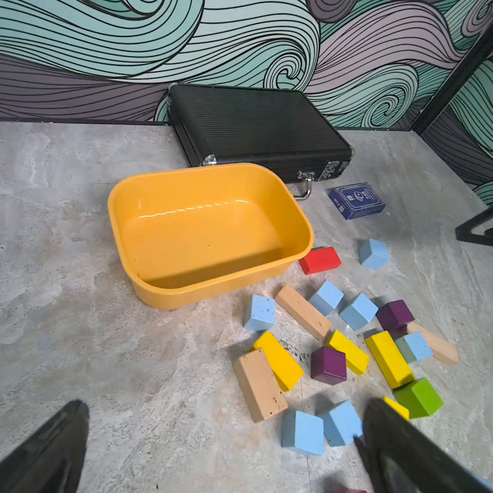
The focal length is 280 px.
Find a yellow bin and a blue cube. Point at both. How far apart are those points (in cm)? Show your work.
Yellow bin: pixel (212, 228), depth ≈ 41.0 cm
Blue cube: pixel (302, 427), depth ≈ 26.8 cm
Offset across the image ≈ 21.2 cm
Depth offset = 41.0 − 26.8 = 14.2 cm
Total distance = √(offset across the image² + depth offset²) = √(21.2² + 14.2²) = 25.5 cm
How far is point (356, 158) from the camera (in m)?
0.63
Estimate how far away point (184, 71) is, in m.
0.51
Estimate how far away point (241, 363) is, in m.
0.29
